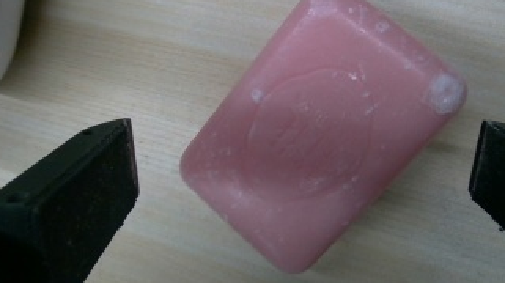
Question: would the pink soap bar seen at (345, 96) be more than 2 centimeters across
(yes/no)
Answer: yes

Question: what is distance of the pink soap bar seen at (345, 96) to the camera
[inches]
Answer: 3.7 inches

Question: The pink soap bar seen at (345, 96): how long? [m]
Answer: 0.076 meters

